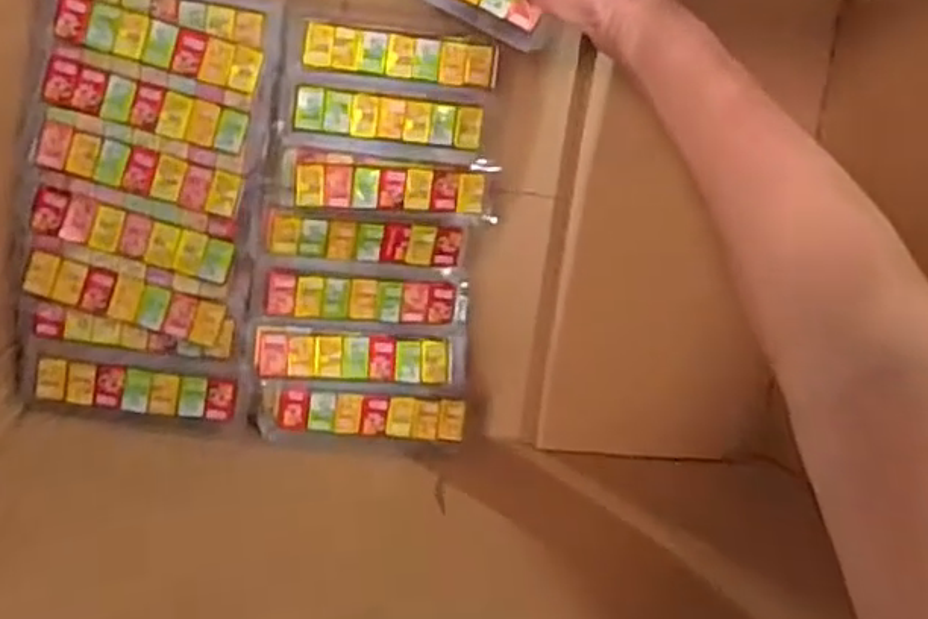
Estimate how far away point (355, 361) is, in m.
0.537
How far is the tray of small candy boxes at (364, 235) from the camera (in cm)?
54.6
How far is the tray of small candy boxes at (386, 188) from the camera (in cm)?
54.3
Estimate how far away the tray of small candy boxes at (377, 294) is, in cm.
55.1
